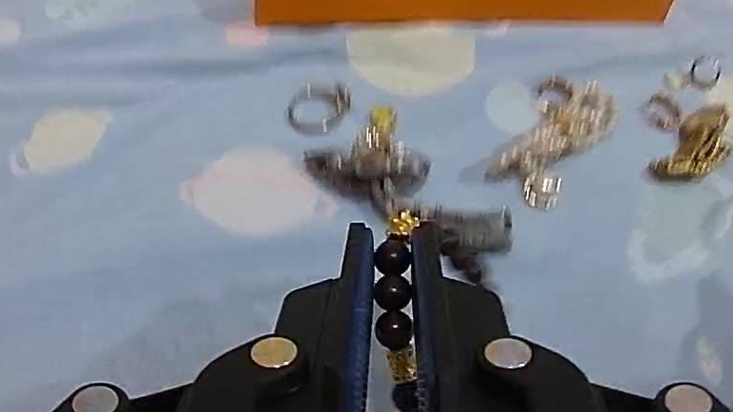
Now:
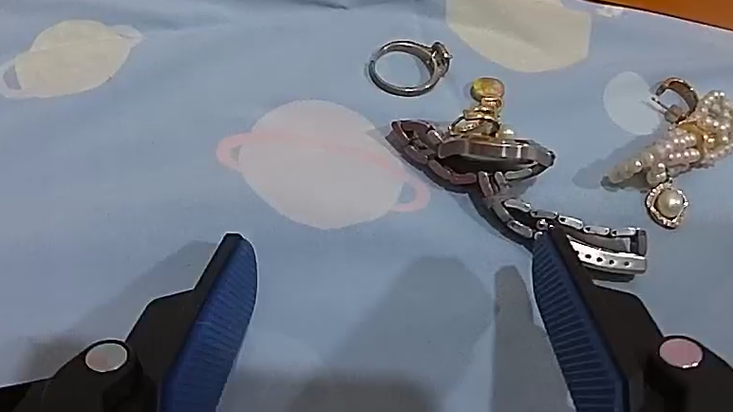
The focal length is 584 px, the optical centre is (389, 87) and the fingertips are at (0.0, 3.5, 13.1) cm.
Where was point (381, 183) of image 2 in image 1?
[300, 201]
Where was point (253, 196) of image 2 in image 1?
[206, 221]
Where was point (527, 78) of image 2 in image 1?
[418, 100]
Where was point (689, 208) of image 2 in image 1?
[562, 190]
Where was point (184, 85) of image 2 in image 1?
[148, 148]
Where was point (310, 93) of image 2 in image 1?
[243, 139]
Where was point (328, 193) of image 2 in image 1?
[261, 212]
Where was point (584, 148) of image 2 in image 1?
[468, 150]
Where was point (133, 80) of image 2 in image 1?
[110, 149]
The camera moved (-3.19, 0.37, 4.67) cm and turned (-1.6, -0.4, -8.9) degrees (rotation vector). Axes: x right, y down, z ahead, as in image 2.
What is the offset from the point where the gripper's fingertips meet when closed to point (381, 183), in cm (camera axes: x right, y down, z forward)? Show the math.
Match in image 1: (300, 201)
Lens distortion: small
Without the rotation = (300, 201) rotated by (1.6, 0.4, 8.9) degrees = (289, 169)
Disparity in x = 289 - 381 = -92 px
Pixels from centre = 289 - 389 = -100 px
Depth = (focal length · move right - pixels from centre · move ahead) / disparity = (584 · (-3.19) - (-100) · 4.67) / (-92) = (-1862.96 - (-467)) / (-92) = -1395.96 / (-92) = 15.2 cm
Right of the camera = (x - centre x) · depth / focal length = (381 - 389) · 15.2 / 584 = -0.2 cm
Down from the camera = (y - centre y) · depth / focal length = (183 - 87) · 15.2 / 584 = 2.5 cm
Offset = (right, down, depth) - fingertips = (-0.2, 2.5, 15.2) - (0.0, 3.5, 13.1) = (-0.2, -1.0, 2.1) cm
Between the fingers? no
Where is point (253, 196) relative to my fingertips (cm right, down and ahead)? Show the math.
Match in image 1: (206, 221)
Lens distortion: too large to triangulate
Estimated depth ≈ 13.6 cm
Right of the camera = (x - centre x) · depth / focal length = (253 - 389) · 13.6 / 584 = -3.2 cm
Down from the camera = (y - centre y) · depth / focal length = (196 - 87) · 13.6 / 584 = 2.5 cm
Offset = (right, down, depth) - fingertips = (-3.2, 2.5, 13.6) - (0.0, 3.5, 13.1) = (-3.2, -1.0, 0.5) cm
Between the fingers? maybe
